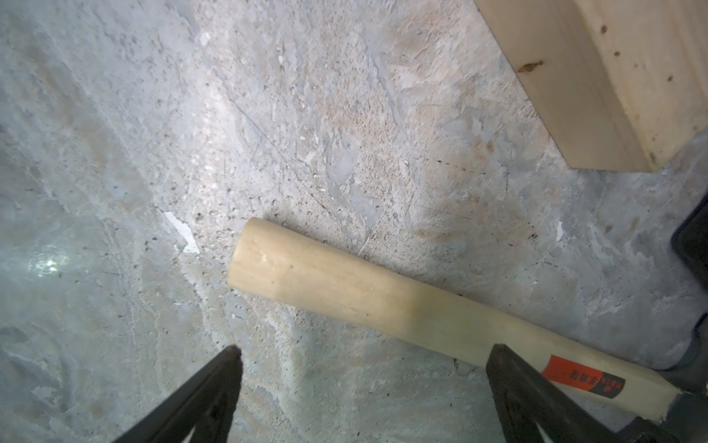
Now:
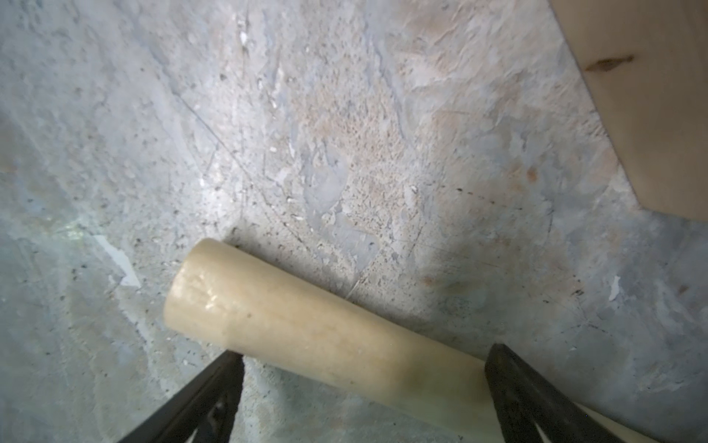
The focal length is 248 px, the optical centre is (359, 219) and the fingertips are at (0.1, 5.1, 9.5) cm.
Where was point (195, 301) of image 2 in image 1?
[252, 259]
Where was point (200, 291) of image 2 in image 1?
[255, 251]
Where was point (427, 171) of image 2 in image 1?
[415, 148]
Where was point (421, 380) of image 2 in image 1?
[421, 305]
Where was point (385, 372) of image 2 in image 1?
[392, 303]
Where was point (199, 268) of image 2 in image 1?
[253, 235]
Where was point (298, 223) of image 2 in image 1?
[322, 194]
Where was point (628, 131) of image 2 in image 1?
[550, 112]
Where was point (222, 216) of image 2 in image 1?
[264, 191]
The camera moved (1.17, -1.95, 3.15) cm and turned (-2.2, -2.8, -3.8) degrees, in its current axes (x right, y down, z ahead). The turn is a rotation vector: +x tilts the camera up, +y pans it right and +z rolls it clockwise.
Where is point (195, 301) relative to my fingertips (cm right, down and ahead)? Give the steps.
Same point in image 1: (252, 259)
Lens distortion: small
With the camera's turn undone = (252, 259) rotated by (2.2, 2.8, 3.8) degrees = (265, 242)
Shift in x = 265 - 195 = 70 px
Pixels from centre = 265 - 359 = -94 px
Depth = (focal length * move right - pixels from centre * move ahead) / shift = (248 * 1.17 - (-94) * 3.15) / 70 = (290.16 - (-296.1)) / 70 = 586.26 / 70 = 8.4 cm
Right of the camera ~ -5.6 cm
Down from the camera ~ 2.6 cm
From the fingertips = (right, down, depth) - fingertips = (-5.6, 2.6, 8.4) - (0.1, 5.1, 9.5) = (-5.7, -2.5, -1.1) cm
Between the fingers? no
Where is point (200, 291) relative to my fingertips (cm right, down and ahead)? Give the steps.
Same point in image 1: (255, 251)
Lens distortion: small
With the camera's turn undone = (255, 251) rotated by (2.2, 2.8, 3.8) degrees = (268, 234)
Shift in x = 268 - 200 = 68 px
Pixels from centre = 268 - 359 = -91 px
Depth = (focal length * move right - pixels from centre * move ahead) / shift = (248 * 1.17 - (-91) * 3.15) / 68 = (290.16 - (-286.65)) / 68 = 576.81 / 68 = 8.5 cm
Right of the camera ~ -5.5 cm
Down from the camera ~ 2.3 cm
From the fingertips = (right, down, depth) - fingertips = (-5.5, 2.3, 8.5) - (0.1, 5.1, 9.5) = (-5.6, -2.8, -1.0) cm
Between the fingers? no
